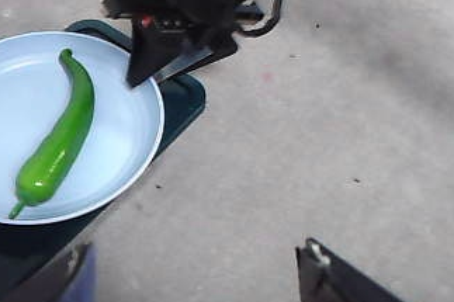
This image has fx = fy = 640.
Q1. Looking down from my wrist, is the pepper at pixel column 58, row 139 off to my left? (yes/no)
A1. Yes.

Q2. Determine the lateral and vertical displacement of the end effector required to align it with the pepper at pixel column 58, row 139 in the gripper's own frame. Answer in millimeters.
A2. It's 115 millimeters to the left and 117 millimeters down in the gripper's frame.

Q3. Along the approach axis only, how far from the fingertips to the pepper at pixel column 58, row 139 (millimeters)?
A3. The pepper at pixel column 58, row 139 is 373 millimeters ahead.

